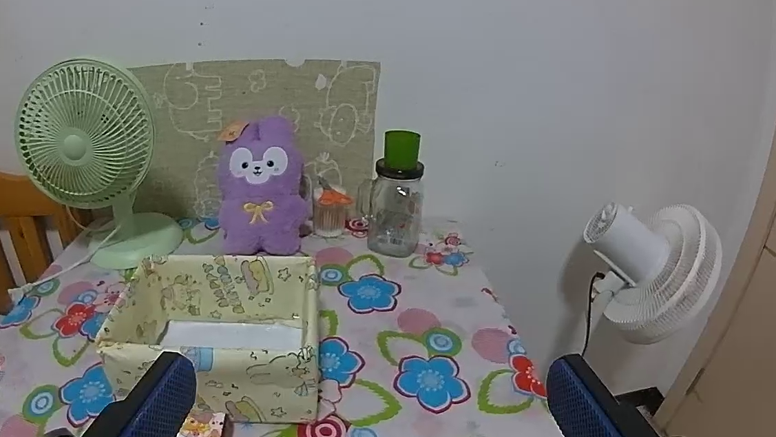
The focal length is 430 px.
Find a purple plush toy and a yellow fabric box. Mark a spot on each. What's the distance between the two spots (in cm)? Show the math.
Purple plush toy: pixel (259, 187), depth ≈ 62.6 cm
Yellow fabric box: pixel (219, 322), depth ≈ 47.5 cm
Difference in the image plane ≈ 17.6 cm
Depth difference = 62.6 - 47.5 = 15.1 cm
Total distance = √(difference in the image plane² + depth difference²) = √(17.6² + 15.1²) = 23.2 cm
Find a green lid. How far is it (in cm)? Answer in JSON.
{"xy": [402, 149], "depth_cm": 60.3}
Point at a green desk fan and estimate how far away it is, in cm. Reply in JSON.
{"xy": [88, 149], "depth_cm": 45.6}
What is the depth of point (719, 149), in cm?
78.2
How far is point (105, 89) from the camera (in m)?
0.44
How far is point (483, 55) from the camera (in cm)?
67.0
